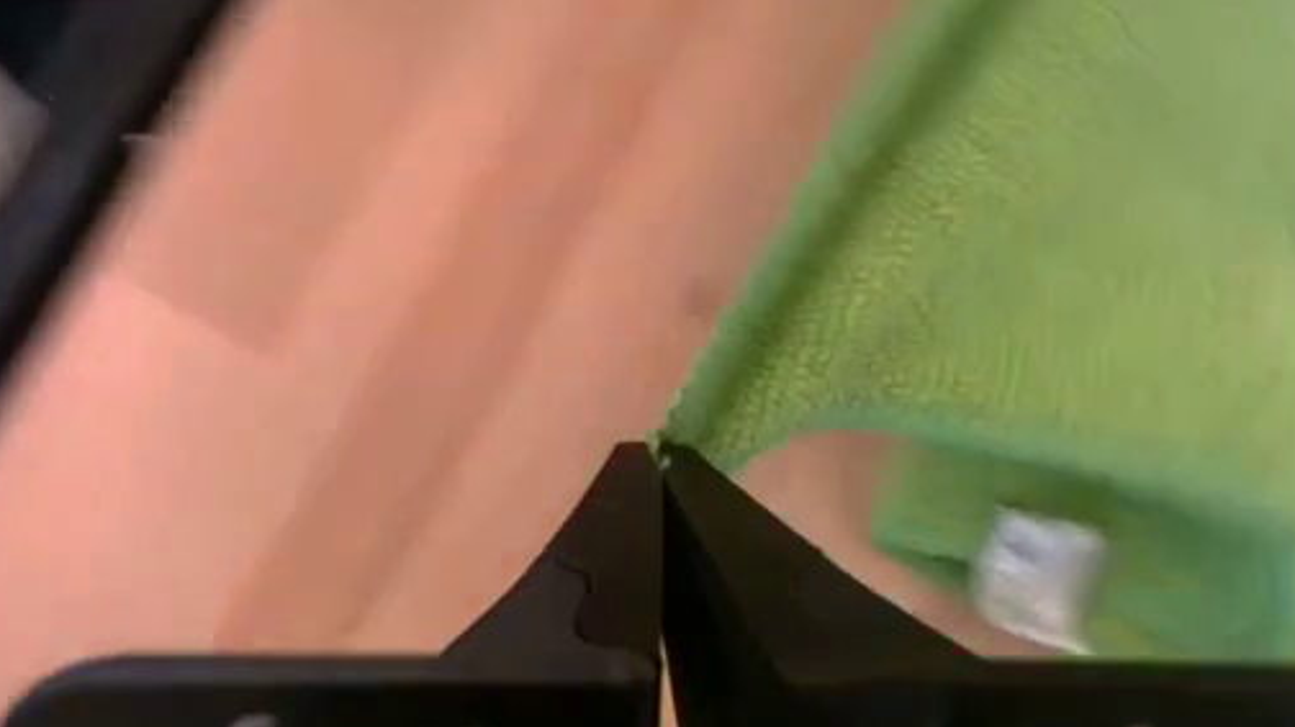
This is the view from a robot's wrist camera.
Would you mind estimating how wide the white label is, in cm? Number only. 2.1
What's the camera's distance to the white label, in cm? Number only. 15.2
